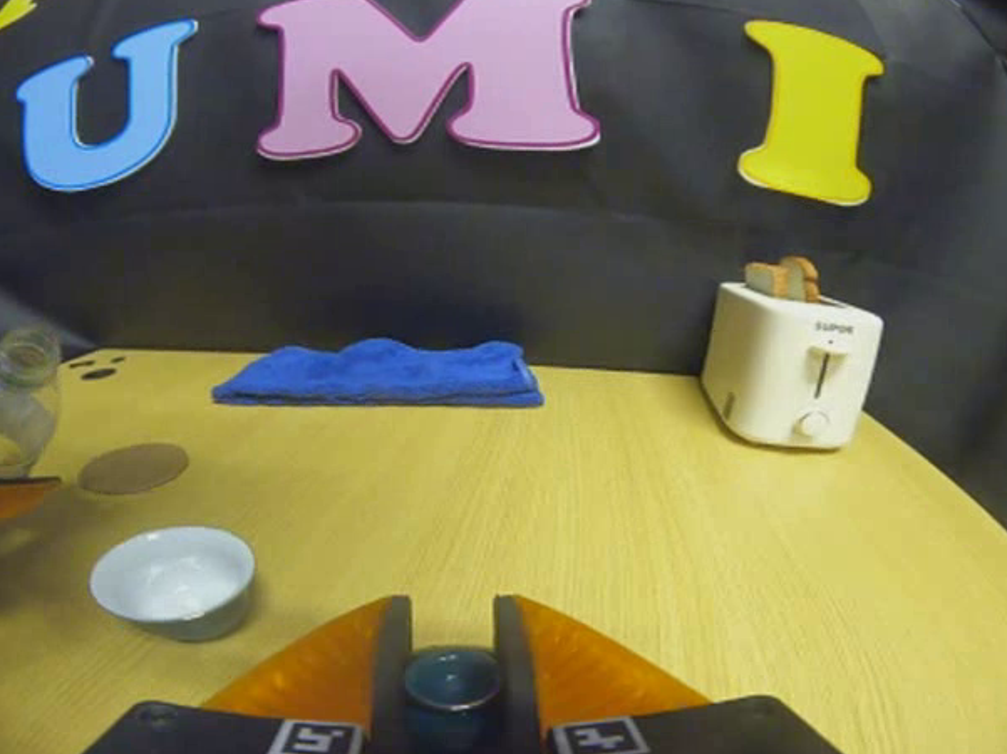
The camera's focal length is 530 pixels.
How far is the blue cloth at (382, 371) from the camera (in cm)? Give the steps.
Real span ~ 33.8 cm
Opposite edges: (240, 371), (532, 373)
Apparent span = sqrt((532 - 240)**2 + (373 - 371)**2) = 292 px
Distance from the camera = focal length * real span / apparent span = 530 * 33.8 / 292 = 61.3 cm
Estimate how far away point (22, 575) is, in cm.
25.8
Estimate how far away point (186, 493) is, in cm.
37.8
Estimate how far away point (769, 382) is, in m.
0.404
